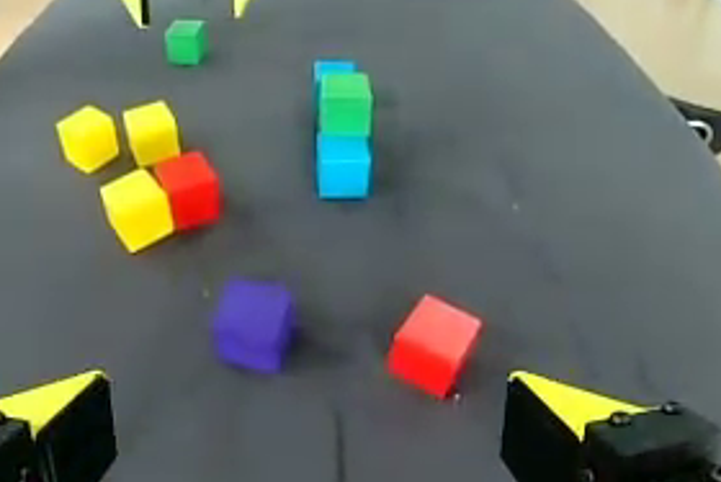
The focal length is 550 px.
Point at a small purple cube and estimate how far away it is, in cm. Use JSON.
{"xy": [256, 310], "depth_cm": 23.3}
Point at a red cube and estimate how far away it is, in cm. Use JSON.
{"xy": [433, 344], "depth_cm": 22.2}
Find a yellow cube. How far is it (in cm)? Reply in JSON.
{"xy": [137, 207], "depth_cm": 28.5}
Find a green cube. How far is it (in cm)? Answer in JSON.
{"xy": [343, 91], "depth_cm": 32.1}
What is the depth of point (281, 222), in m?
0.32
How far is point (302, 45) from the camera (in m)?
0.49
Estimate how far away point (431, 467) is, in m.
0.20
